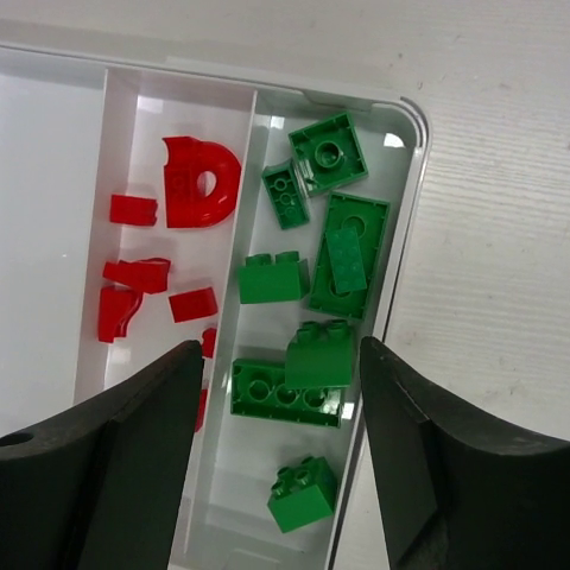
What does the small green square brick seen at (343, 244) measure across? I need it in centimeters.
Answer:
1.6 centimeters.
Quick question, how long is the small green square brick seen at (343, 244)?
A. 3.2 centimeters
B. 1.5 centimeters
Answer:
A.
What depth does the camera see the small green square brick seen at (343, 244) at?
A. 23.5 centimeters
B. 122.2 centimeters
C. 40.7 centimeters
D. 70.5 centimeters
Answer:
A.
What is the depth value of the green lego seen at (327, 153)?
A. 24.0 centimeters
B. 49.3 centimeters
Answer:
A.
